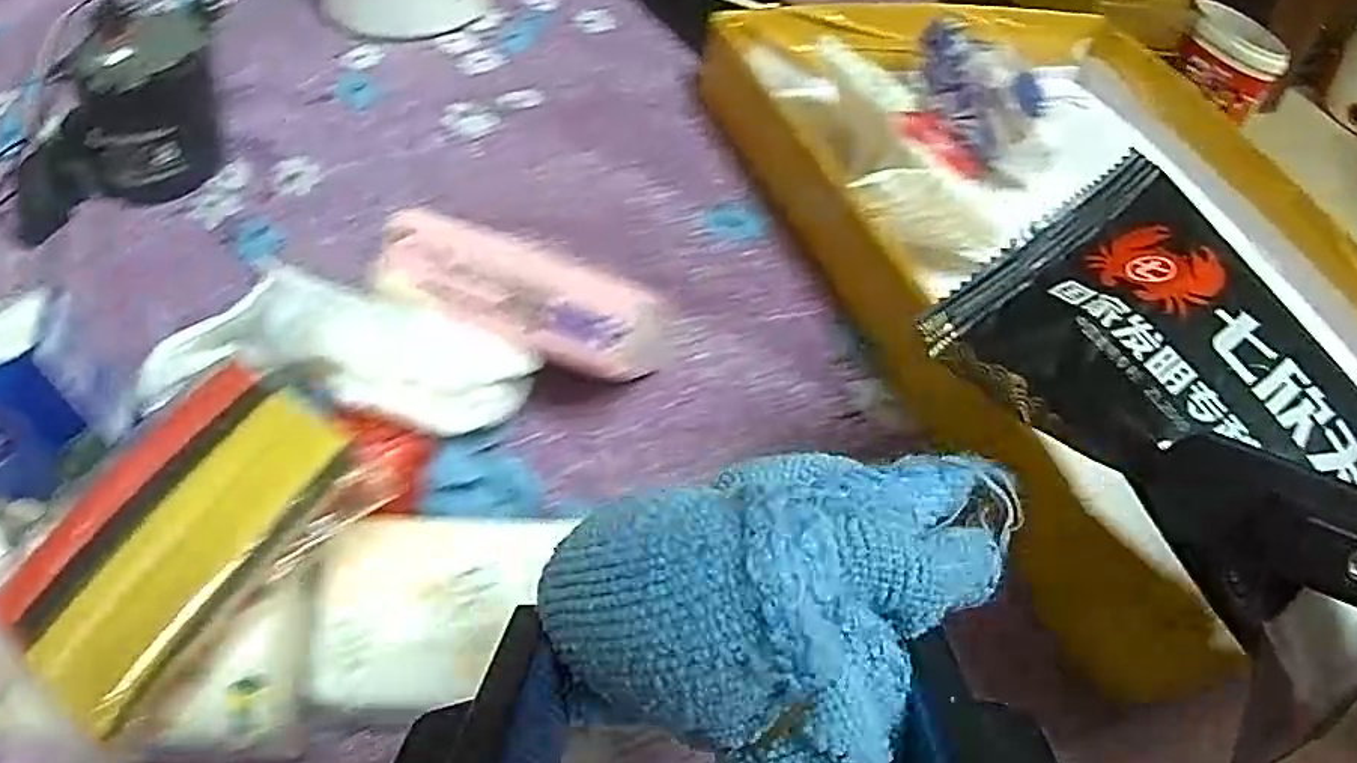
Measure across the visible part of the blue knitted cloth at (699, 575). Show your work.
Actual size ≈ 4.1 cm
Edges: (577, 528), (905, 655)
Size in pixels = √((905 − 577)² + (655 − 528)²) = 352 px
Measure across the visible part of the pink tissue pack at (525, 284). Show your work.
Actual size ≈ 2.5 cm
Edges: (505, 336), (541, 246)
Size in pixels = √((541 − 505)² + (336 − 246)²) = 97 px
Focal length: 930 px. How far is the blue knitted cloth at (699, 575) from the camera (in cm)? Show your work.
Distance from the camera = focal length × actual size / size in pixels = 930 × 4.1 / 352 = 10.8 cm
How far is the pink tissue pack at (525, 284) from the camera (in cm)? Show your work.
Distance from the camera = focal length × actual size / size in pixels = 930 × 2.5 / 97 = 24.0 cm
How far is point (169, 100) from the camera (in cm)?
27.5
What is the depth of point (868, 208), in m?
0.296
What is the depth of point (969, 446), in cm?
26.1
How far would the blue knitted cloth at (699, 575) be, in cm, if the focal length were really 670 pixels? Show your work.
Distance from the camera = focal length × actual size / size in pixels = 670 × 4.1 / 352 = 7.8 cm
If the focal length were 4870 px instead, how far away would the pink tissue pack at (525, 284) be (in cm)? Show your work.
Distance from the camera = focal length × actual size / size in pixels = 4870 × 2.5 / 97 = 125.5 cm
